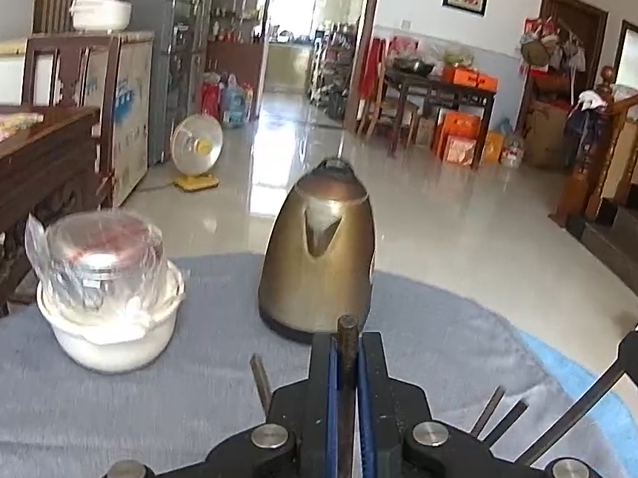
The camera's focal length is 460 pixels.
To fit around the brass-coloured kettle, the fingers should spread 13.6cm.
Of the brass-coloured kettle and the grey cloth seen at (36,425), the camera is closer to the grey cloth.
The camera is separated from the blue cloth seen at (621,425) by 47.8cm.
